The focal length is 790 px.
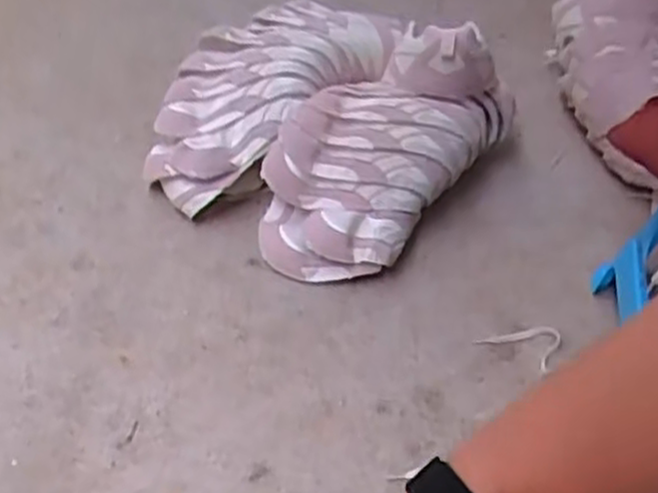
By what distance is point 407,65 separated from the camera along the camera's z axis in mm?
1014

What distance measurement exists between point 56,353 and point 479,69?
2.027 feet

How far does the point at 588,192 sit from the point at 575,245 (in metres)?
0.07

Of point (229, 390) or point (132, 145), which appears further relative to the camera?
point (132, 145)

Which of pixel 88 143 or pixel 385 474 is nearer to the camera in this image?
pixel 385 474

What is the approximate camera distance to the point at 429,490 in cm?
30.8

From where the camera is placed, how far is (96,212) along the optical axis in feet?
3.29

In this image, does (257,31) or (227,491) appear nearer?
(227,491)

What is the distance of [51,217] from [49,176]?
0.08 metres

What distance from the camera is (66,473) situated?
77.6cm

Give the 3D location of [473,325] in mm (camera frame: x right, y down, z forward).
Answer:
(171, 94, 935)

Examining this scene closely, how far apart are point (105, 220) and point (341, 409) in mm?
389

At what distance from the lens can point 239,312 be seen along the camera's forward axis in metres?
0.92

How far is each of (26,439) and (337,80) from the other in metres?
0.59

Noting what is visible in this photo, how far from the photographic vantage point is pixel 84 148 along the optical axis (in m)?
1.08

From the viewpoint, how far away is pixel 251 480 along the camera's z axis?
0.79 metres

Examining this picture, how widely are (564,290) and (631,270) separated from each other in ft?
0.39

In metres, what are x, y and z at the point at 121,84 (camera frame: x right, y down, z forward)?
(-0.314, -0.245, 1.203)

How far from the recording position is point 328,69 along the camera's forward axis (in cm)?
106.5

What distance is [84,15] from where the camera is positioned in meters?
1.25

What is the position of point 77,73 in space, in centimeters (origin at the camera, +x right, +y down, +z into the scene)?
(-38.6, -26.6, 122.1)

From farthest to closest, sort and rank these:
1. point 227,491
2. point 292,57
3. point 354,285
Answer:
point 292,57 > point 354,285 > point 227,491

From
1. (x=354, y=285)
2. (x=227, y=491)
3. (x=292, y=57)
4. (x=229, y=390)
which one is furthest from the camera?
(x=292, y=57)
